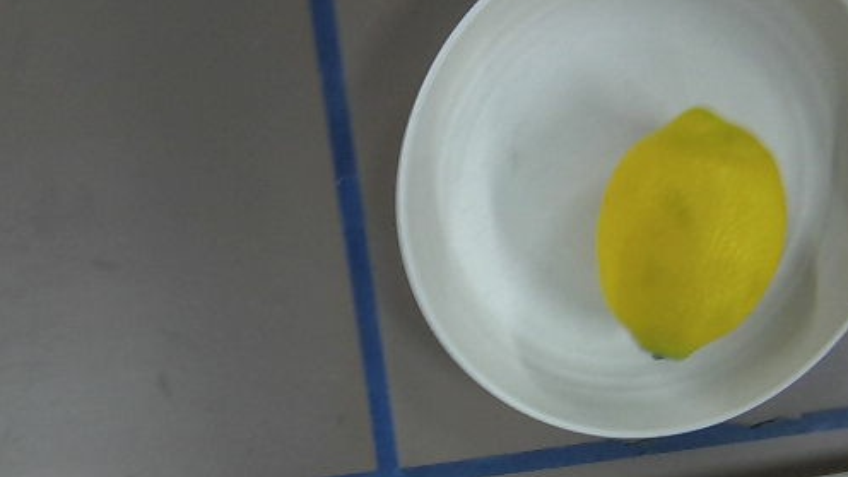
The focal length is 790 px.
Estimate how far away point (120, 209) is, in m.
0.33
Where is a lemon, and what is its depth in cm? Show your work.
Location: (694, 207)
Endpoints: (632, 336), (744, 131)
Apparent size = √((744 − 632)² + (336 − 131)²) = 234 px
Physical size ≈ 8.4 cm
Distance = focal length × physical size ÷ apparent size = 790 × 8.4 ÷ 234 = 28.4 cm
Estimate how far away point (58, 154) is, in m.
0.33
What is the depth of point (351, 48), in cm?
32.0
